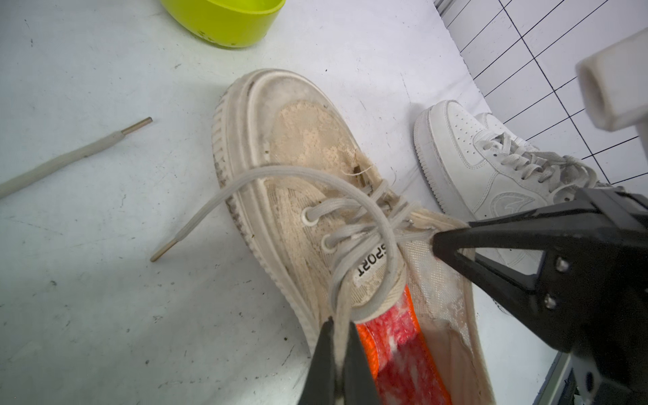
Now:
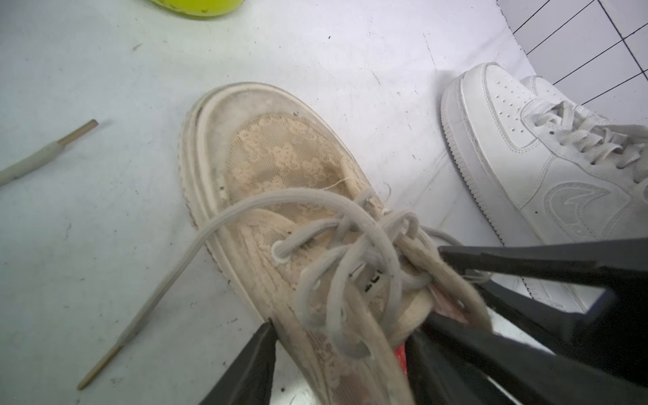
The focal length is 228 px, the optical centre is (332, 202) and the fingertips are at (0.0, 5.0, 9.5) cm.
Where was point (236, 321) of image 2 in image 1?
[250, 282]
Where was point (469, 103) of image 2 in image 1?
[435, 130]
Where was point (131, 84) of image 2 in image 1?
[173, 93]
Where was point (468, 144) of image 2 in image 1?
[434, 161]
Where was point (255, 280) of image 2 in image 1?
[282, 235]
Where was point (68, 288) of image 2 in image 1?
[122, 244]
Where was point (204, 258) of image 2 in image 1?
[226, 230]
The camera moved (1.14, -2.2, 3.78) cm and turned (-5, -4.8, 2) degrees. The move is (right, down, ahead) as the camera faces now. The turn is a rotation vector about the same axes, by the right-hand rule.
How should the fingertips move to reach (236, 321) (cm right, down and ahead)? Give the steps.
Same point in image 1: (250, 282)
Lens distortion: small
Corrected for the turn = (250, 282) rotated by (5, 4.8, -2) degrees = (275, 261)
Parallax in y = 261 - 321 = -60 px
Pixels from centre = 261 - 202 = 59 px
Depth = (focal length * move down - pixels from centre * move ahead) / parallax = (228 * (-2.2) - 59 * 3.78) / (-60) = (-501.6 - 223.02) / (-60) = -724.62 / (-60) = 12.1 cm
Right of the camera ≈ -5.1 cm
Down from the camera ≈ 5.9 cm
Offset = (right, down, depth) - fingertips = (-5.1, 5.9, 12.1) - (0.0, 5.0, 9.5) = (-5.1, 0.9, 2.6) cm
Would the fingertips close on that exact spot? no
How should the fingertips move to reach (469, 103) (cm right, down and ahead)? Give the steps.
Same point in image 1: (435, 130)
Lens distortion: small
Corrected for the turn = (435, 130) rotated by (5, 4.8, -2) degrees = (460, 99)
Parallax in x = 460 - 469 = -9 px, too small to triangulate
Depth by eye ≈ 22.8 cm
Right of the camera ≈ 13.6 cm
Down from the camera ≈ -9.3 cm
Offset = (right, down, depth) - fingertips = (13.6, -9.3, 22.8) - (0.0, 5.0, 9.5) = (13.6, -14.3, 13.3) cm
Would the fingertips close on that exact spot? no
